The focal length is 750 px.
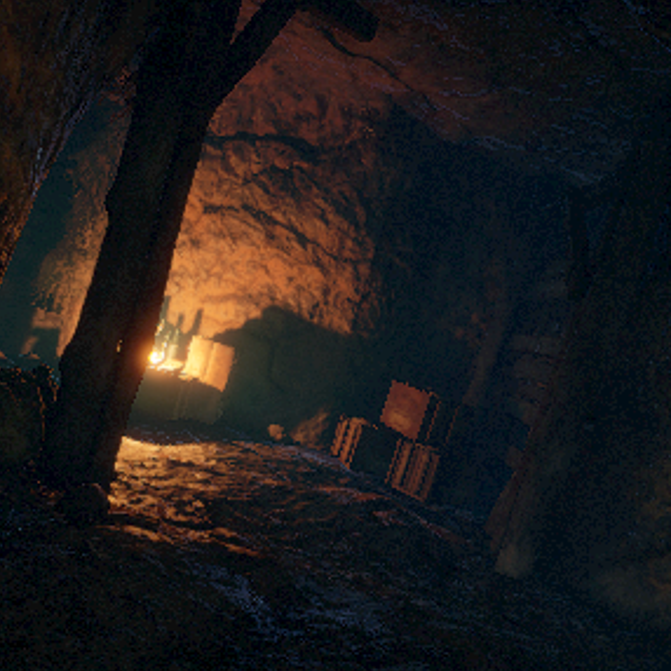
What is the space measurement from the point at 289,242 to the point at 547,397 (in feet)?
14.7

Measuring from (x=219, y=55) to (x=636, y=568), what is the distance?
541 centimetres

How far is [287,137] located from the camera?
410 inches

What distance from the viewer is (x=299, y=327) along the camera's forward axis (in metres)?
10.6

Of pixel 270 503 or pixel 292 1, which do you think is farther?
pixel 270 503

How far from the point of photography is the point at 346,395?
10434 mm

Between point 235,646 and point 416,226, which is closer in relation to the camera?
point 235,646

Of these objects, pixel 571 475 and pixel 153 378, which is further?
pixel 153 378

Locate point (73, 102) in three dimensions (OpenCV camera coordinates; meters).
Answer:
(-1.69, -1.48, 4.93)

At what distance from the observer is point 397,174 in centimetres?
1035

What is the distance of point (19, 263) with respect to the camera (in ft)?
34.8

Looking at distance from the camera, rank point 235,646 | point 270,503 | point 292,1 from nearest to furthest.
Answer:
point 235,646, point 292,1, point 270,503

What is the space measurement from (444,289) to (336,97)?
296 cm

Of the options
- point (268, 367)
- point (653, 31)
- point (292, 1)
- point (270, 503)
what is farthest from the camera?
point (268, 367)

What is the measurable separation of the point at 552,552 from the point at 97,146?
7.30 meters

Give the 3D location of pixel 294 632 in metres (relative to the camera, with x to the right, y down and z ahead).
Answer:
(-0.24, 1.72, 4.18)

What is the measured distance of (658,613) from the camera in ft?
20.1

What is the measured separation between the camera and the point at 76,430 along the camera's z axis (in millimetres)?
5454

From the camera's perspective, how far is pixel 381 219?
10.5 m

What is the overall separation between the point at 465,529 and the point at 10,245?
5541 millimetres

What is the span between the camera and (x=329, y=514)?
6.74 metres

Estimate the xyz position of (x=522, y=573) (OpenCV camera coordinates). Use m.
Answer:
(1.74, 2.26, 6.94)

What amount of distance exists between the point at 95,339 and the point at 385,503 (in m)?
3.62
